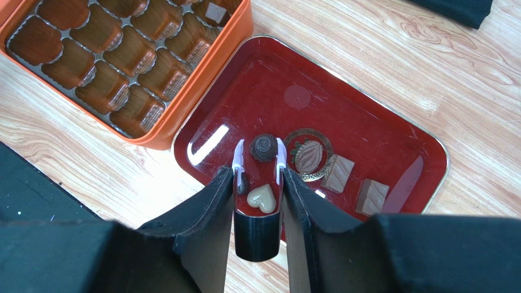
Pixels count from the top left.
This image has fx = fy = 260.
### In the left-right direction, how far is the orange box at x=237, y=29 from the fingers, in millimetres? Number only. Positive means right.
-18

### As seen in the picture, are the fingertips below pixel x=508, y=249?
no

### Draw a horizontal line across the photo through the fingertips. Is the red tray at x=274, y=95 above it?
yes

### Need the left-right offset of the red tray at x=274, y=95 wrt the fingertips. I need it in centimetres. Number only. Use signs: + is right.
1.8

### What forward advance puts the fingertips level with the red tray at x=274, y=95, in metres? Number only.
0.140

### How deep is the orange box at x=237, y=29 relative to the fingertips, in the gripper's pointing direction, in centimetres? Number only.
16.3

